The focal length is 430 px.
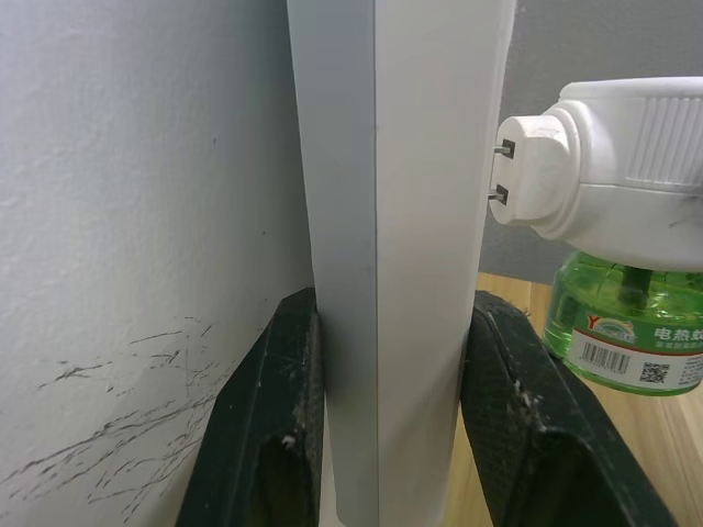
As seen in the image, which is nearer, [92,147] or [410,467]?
[92,147]

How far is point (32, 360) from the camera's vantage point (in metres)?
0.07

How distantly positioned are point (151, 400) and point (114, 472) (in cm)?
1.6

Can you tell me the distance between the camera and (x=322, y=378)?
8.3 centimetres

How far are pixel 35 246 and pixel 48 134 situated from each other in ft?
0.05

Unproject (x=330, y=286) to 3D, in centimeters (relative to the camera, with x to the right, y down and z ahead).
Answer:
(-0.4, 0.4, 7.5)

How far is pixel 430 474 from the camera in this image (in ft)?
0.31

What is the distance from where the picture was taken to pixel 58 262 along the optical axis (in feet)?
0.22

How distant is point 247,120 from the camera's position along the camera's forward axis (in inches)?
3.56

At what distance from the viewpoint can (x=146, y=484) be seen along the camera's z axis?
0.10 meters

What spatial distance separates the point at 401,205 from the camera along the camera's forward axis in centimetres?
6.5

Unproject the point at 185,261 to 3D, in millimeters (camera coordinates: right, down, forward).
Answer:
(-33, 0, 86)

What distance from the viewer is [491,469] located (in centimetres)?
7.0

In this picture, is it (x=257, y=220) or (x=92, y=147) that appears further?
(x=257, y=220)

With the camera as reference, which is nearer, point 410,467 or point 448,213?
point 448,213

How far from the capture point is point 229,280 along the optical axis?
9.8 cm

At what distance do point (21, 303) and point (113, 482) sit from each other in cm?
4.5

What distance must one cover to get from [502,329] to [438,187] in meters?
0.03

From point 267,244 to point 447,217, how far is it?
0.170 ft

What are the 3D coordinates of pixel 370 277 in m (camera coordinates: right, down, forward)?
(0.003, 0.002, 0.069)

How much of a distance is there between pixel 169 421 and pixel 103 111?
0.07m
